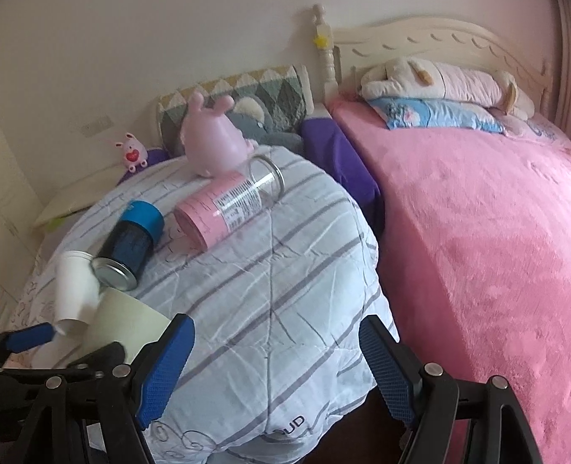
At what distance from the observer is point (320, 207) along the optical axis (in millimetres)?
335

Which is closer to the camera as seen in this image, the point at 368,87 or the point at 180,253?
the point at 180,253

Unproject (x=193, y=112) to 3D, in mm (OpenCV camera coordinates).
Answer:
(-156, -211, 398)

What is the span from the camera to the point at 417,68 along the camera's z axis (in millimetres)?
845

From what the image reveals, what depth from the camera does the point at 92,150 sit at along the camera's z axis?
1254 millimetres

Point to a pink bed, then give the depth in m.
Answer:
[491,224], 0.460 m

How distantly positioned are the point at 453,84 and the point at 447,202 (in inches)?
31.46

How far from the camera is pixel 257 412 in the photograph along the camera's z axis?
0.168 meters

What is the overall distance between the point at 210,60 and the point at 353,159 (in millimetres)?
892

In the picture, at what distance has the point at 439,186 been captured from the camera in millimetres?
579

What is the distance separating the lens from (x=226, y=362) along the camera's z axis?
0.644 ft

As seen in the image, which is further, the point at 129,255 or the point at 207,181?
the point at 207,181

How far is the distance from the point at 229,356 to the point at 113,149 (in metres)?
1.594

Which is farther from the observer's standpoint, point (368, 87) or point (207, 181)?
point (368, 87)

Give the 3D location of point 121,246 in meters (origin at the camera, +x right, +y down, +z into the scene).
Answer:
(-0.191, 0.013, 0.259)

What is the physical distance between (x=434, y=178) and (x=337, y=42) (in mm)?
829

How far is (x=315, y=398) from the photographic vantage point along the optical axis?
194 mm

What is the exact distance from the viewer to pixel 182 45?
3.107 feet
